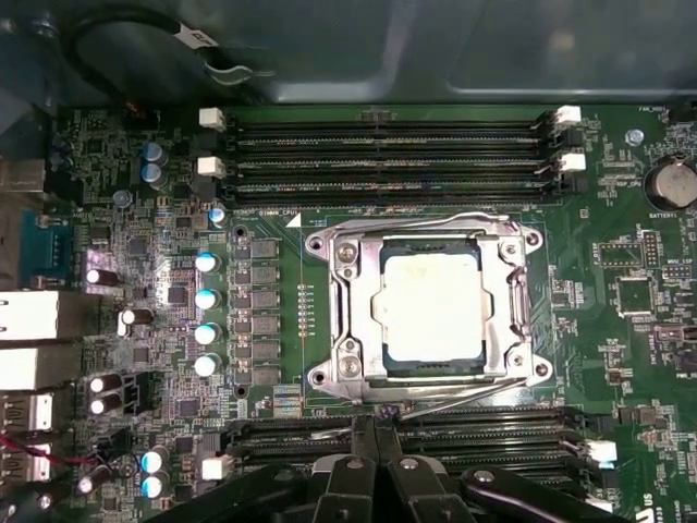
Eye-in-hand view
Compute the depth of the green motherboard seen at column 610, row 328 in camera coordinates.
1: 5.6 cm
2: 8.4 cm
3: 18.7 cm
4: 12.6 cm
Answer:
3
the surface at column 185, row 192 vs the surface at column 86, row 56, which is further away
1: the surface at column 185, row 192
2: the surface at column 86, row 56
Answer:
1
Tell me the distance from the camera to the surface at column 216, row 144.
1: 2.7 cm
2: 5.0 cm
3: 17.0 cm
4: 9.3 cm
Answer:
3
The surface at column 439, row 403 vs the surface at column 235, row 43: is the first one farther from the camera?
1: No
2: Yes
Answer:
2
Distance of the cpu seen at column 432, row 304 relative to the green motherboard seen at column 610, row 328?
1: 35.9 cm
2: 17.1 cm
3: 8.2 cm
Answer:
3
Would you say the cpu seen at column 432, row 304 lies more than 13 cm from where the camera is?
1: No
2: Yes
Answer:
2
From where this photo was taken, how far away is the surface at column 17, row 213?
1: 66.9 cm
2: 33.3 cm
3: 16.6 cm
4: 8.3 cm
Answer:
3
